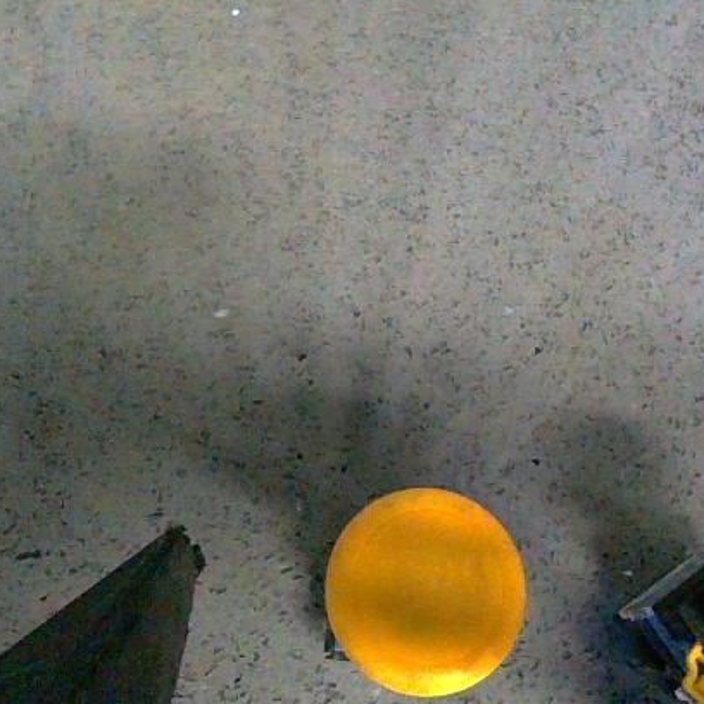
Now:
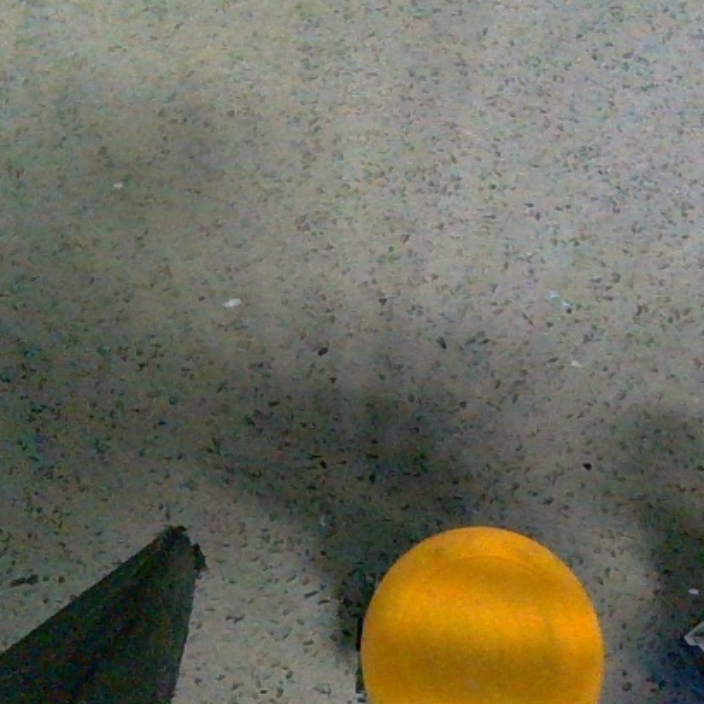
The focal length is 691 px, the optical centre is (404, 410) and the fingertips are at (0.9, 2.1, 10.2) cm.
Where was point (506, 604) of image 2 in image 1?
[445, 547]
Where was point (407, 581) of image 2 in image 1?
[364, 527]
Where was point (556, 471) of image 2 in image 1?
[508, 466]
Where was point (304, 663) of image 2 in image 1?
[279, 631]
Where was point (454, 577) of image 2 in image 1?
[403, 525]
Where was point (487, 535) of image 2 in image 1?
[431, 494]
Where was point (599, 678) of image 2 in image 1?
[517, 612]
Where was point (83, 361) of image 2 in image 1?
[87, 362]
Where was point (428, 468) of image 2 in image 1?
[394, 461]
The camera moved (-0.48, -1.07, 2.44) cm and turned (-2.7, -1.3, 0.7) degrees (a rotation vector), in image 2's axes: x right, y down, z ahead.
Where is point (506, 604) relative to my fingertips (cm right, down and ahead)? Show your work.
Same point in image 1: (445, 547)
Lens distortion: small
Without the rotation = (445, 547) rotated by (2.7, 1.3, -0.7) degrees = (462, 513)
Disparity in y = 513 - 604 = -91 px
Pixels from centre = 513 - 410 = 103 px
Depth = (focal length * move down - pixels from centre * move ahead) / disparity = (691 * (-1.07) - 103 * 2.44) / (-91) = (-739.37 - 251.32) / (-91) = -990.69 / (-91) = 10.9 cm
Right of the camera = (x - centre x) * depth / focal length = (506 - 404) * 10.9 / 691 = 1.6 cm
Down from the camera = (y - centre y) * depth / focal length = (604 - 410) * 10.9 / 691 = 3.1 cm
From the fingertips = (right, down, depth) - fingertips = (1.6, 3.1, 10.9) - (0.9, 2.1, 10.2) = (0.7, 1.0, 0.7) cm
Between the fingers? maybe
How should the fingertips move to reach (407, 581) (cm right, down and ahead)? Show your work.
Same point in image 1: (364, 527)
Lens distortion: small
Without the rotation = (364, 527) rotated by (2.7, 1.3, -0.7) degrees = (381, 494)
Disparity in y = 494 - 581 = -87 px
Pixels from centre = 494 - 410 = 84 px
Depth = (focal length * move down - pixels from centre * move ahead) / disparity = (691 * (-1.07) - 84 * 2.44) / (-87) = (-739.37 - 204.96) / (-87) = -944.33 / (-87) = 10.9 cm
Right of the camera = (x - centre x) * depth / focal length = (407 - 404) * 10.9 / 691 = 0.0 cm
Down from the camera = (y - centre y) * depth / focal length = (581 - 410) * 10.9 / 691 = 2.7 cm
From the fingertips = (right, down, depth) - fingertips = (0.0, 2.7, 10.9) - (0.9, 2.1, 10.2) = (-0.9, 0.6, 0.7) cm
Between the fingers? yes
